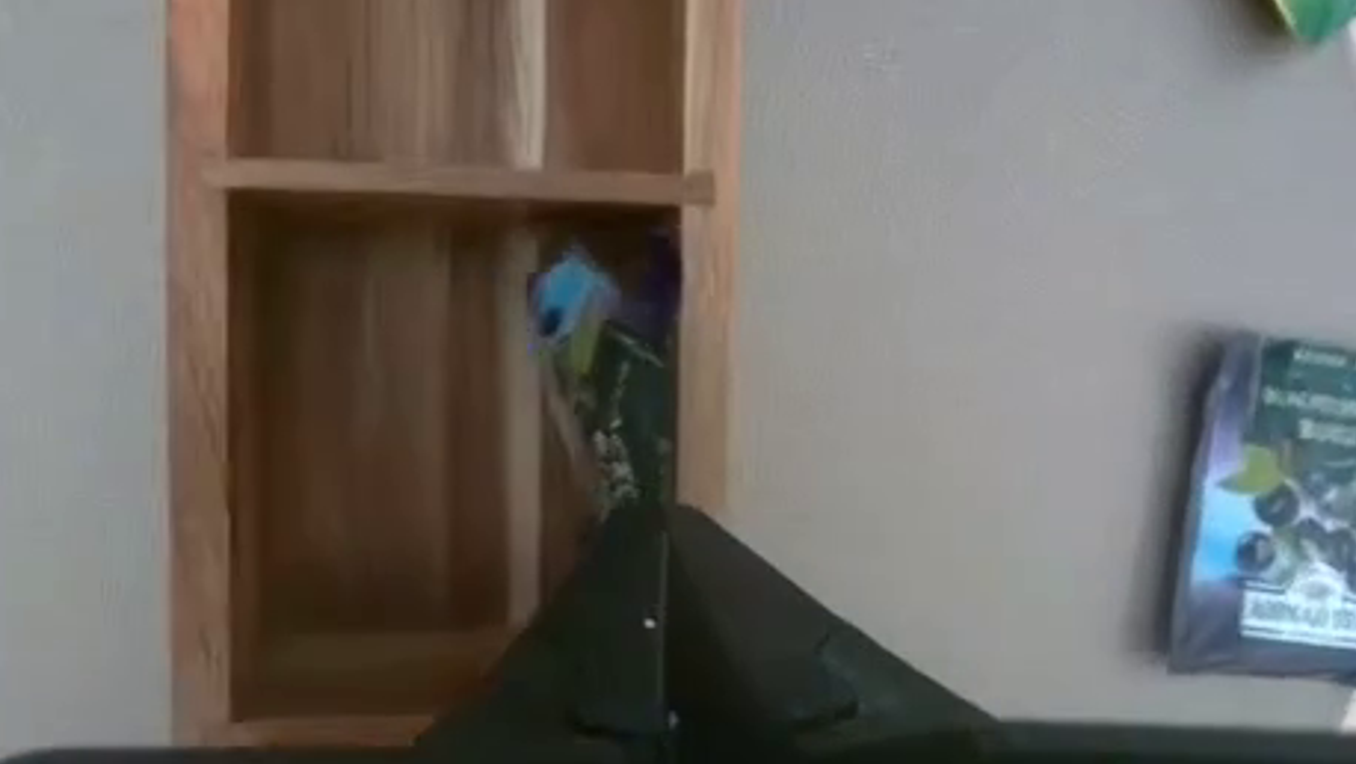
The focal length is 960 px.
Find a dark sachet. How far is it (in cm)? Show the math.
Position in the image: (1316, 466)
Edges: (1284, 675), (1344, 349)
Size in pixels = sqrt((1344 - 1284)^2 + (675 - 349)^2) = 331 px
True size: about 7.3 cm
Depth = focal length * true size / size in pixels = 960 * 7.3 / 331 = 21.2 cm
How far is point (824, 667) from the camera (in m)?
0.068
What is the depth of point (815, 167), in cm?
19.2
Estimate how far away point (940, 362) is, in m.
0.199
